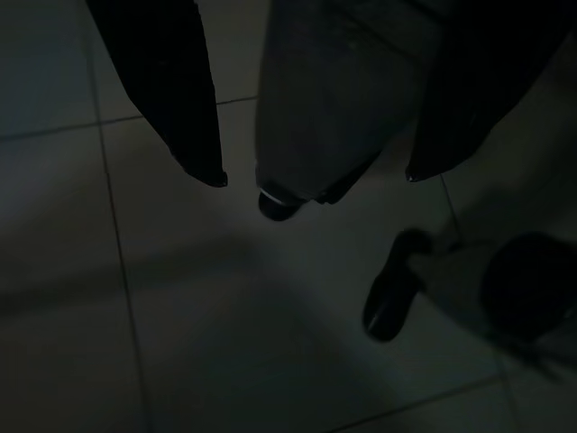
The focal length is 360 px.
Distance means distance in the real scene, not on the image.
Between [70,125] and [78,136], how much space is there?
2.1cm

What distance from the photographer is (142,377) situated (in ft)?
1.623

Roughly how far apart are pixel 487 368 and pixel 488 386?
0.028 meters

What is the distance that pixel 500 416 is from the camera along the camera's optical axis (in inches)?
21.85

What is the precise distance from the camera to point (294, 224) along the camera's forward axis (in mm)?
557

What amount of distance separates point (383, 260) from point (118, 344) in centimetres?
41.5

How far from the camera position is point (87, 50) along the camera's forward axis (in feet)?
1.852

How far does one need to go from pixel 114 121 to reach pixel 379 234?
45.1 centimetres

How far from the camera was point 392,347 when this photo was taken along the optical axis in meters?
0.552

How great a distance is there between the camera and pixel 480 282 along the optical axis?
1.009 ft

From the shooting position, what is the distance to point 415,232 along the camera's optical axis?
0.584 m

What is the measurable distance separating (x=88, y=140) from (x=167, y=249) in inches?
8.13

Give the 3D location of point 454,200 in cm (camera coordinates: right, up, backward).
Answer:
(28.7, 3.4, -60.5)

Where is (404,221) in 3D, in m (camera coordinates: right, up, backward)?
(0.194, -0.002, -0.587)

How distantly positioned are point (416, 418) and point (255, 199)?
41.4 cm

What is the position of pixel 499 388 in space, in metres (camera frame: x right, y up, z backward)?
(0.343, -0.271, -0.563)

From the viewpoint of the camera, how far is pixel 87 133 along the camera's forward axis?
539mm

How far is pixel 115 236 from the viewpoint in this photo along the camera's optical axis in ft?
1.707
